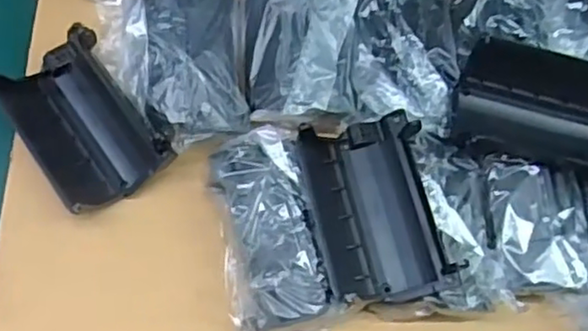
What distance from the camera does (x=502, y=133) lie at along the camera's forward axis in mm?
279

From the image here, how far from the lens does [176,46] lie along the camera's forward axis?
262 millimetres

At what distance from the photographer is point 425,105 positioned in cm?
27.7

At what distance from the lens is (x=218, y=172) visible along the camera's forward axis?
0.822ft

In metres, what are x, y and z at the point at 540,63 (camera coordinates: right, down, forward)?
(0.102, -0.043, 0.280)

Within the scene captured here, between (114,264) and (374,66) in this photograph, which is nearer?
(114,264)

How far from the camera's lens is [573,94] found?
11.14 inches

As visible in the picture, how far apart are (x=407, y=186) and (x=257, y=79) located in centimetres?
7.5

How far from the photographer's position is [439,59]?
0.29 meters

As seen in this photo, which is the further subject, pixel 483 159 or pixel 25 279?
pixel 483 159

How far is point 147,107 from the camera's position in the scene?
25.9cm

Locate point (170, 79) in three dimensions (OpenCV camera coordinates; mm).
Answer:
(-50, -34, 256)

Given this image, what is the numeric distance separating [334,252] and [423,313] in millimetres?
45

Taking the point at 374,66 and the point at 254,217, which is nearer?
the point at 254,217

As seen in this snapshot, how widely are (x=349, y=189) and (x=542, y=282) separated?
0.269 feet

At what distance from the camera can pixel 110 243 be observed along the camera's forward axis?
255 mm

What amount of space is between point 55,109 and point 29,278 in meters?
0.07

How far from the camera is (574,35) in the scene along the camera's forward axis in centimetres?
30.3

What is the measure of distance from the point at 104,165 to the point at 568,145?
7.59 inches

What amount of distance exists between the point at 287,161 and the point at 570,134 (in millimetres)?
123

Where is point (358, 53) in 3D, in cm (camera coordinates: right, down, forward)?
(2.7, -4.8, 28.2)
